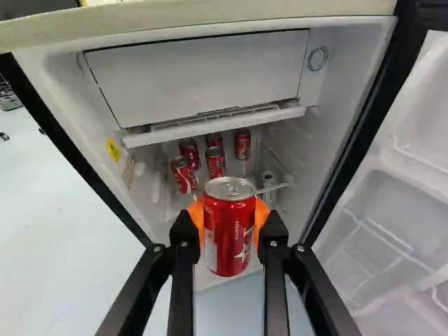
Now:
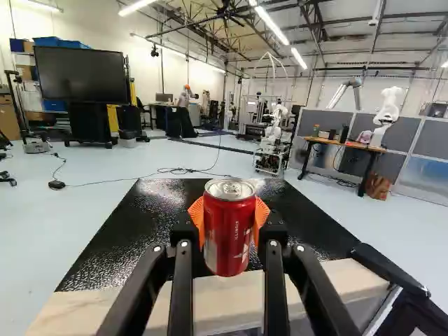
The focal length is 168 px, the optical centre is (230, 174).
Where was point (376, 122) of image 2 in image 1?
out of view
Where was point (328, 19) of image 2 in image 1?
out of view
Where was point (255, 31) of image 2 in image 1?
out of view
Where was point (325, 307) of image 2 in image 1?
on the gripper
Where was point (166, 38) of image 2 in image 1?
out of view
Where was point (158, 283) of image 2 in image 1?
on the gripper
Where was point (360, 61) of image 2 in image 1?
out of view
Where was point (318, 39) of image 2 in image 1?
out of view
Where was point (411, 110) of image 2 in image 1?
out of view
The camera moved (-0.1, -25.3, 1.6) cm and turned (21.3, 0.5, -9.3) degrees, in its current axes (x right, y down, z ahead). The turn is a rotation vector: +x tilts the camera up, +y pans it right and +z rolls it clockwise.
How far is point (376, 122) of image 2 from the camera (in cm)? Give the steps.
In image 1: out of view, so can't triangulate
Estimated depth ≈ 210.7 cm
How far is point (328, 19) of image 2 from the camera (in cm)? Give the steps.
In image 1: out of view, so can't triangulate
Estimated depth ≈ 535.3 cm
